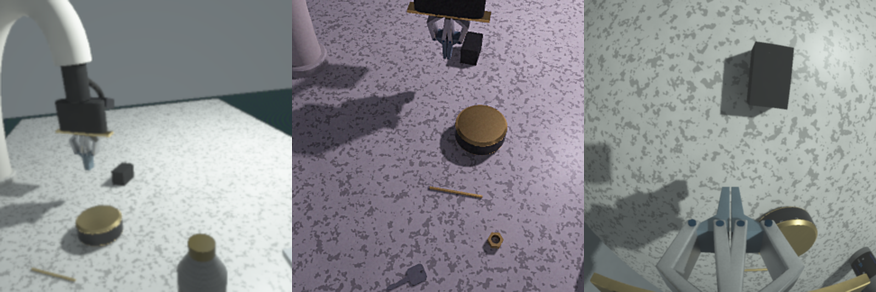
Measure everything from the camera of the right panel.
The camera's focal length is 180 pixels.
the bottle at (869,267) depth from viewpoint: 8.3 in
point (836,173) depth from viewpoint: 8.0 in
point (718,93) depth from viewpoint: 6.9 in
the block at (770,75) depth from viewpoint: 5.3 in
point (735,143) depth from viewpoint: 7.6 in
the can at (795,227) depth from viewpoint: 7.4 in
